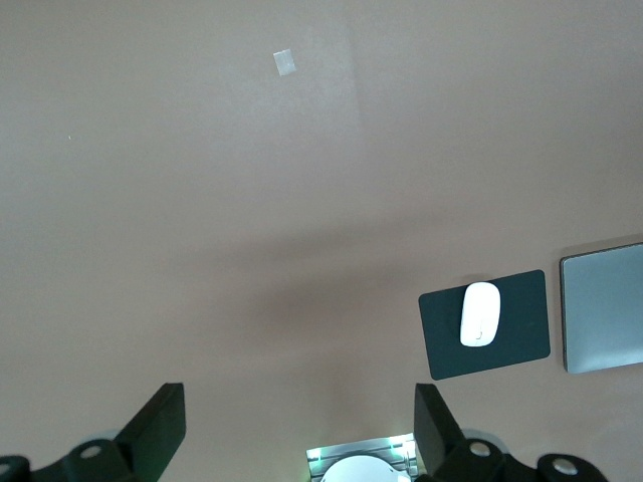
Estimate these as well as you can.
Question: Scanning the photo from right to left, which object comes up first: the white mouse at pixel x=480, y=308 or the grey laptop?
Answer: the grey laptop

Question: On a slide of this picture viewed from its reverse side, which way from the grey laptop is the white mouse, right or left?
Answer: right

